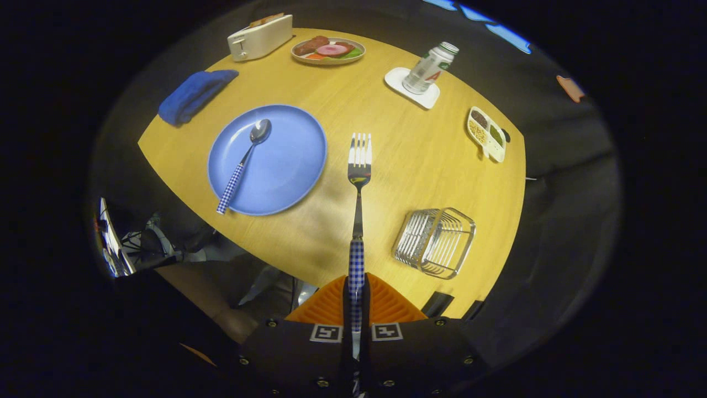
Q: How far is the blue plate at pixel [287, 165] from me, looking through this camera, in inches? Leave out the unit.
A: 10.7
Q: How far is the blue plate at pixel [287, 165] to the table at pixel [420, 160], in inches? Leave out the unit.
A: 9.4
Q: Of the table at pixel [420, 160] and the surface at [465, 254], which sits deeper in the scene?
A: table at pixel [420, 160]
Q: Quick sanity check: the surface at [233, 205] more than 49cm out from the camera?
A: no
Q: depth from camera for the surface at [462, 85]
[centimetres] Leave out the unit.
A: 39.1
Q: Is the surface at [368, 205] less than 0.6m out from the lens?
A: yes
